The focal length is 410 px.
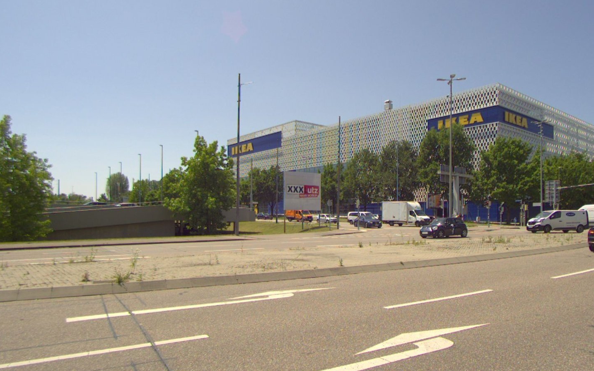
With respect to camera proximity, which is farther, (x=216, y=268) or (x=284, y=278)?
(x=216, y=268)

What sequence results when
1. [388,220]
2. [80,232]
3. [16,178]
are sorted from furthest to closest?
[388,220]
[80,232]
[16,178]

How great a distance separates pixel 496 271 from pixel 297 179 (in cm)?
3706

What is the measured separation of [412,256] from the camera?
12293mm

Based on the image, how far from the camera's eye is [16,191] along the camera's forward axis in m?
25.6

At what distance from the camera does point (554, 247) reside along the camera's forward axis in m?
16.8

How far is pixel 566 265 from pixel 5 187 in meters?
28.4

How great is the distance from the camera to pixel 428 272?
1014 centimetres

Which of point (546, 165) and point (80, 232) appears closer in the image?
point (80, 232)

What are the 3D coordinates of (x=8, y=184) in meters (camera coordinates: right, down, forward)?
(-17.78, -0.05, 25.65)

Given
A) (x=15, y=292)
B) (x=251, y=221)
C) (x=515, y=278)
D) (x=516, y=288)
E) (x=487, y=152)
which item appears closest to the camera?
(x=15, y=292)

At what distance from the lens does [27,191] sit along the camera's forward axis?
26211 mm

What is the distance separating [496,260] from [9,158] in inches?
1129

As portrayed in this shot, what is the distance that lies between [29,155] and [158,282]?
24.5 metres

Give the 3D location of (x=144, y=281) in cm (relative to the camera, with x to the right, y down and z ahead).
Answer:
(-307, 188, 821)

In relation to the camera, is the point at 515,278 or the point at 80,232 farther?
the point at 80,232

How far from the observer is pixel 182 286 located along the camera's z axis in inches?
328

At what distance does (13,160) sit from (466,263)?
2786cm

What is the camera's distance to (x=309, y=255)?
13135 millimetres

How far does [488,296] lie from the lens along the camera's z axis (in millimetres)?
7243

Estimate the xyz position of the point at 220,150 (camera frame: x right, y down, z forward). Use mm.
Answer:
(-6545, -2828, 35718)

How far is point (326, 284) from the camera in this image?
862cm

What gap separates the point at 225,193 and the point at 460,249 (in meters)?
24.3
